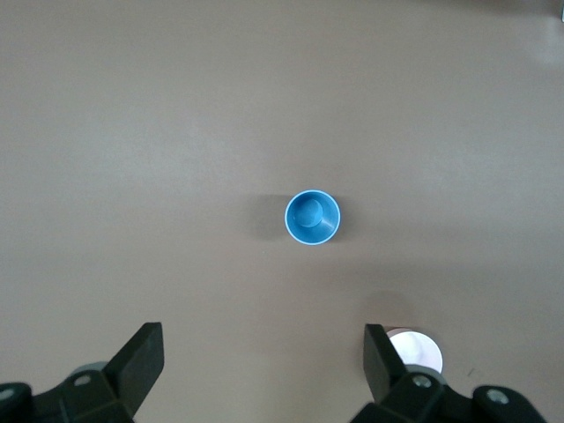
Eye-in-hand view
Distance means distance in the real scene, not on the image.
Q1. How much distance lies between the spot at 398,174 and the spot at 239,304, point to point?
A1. 378mm

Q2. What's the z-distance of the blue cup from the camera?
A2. 610mm

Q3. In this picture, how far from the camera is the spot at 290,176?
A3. 618mm

